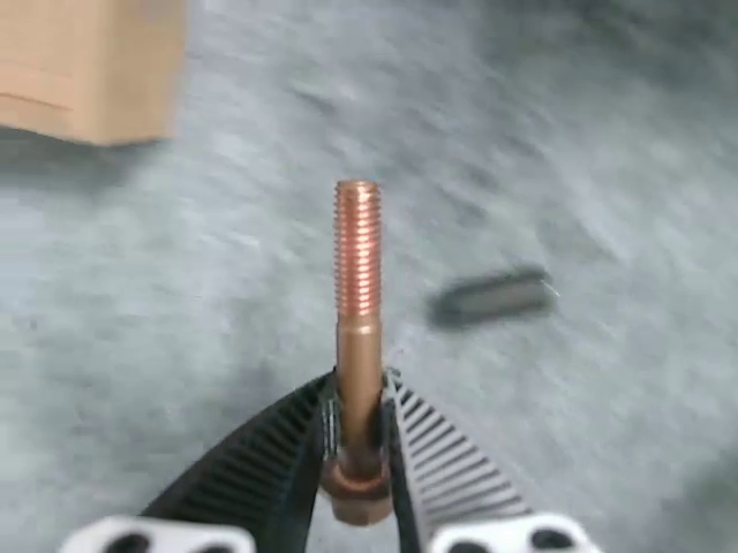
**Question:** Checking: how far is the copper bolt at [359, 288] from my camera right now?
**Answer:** About 10.4 centimeters.

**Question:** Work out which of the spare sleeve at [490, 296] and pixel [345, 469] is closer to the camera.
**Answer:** Pixel [345, 469].

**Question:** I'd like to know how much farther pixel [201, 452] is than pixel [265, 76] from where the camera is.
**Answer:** About 6.6 centimeters.

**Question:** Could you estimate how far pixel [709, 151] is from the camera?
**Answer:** About 17.7 centimeters.

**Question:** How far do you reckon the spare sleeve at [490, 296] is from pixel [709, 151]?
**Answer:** About 8.9 centimeters.

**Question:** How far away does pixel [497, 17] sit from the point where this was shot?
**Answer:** About 16.3 centimeters.

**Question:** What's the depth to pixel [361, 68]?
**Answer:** About 17.1 centimeters.

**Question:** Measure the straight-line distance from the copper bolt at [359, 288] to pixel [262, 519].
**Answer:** About 4.5 centimeters.

